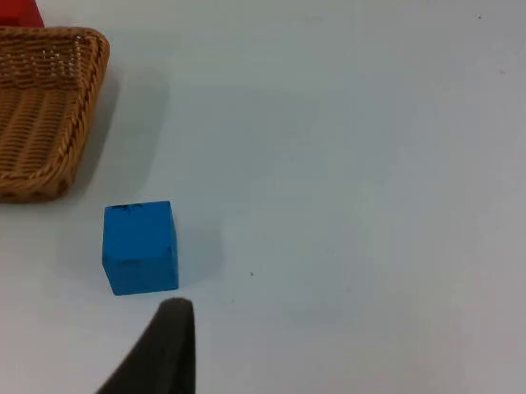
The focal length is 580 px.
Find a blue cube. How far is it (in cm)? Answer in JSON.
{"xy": [138, 251], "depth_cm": 40.1}
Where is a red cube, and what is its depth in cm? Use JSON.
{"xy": [7, 8], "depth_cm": 62.1}
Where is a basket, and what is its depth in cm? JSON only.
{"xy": [7, 93], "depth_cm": 58.2}
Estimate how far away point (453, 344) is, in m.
0.394
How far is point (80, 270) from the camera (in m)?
0.453
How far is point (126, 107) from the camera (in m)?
0.576
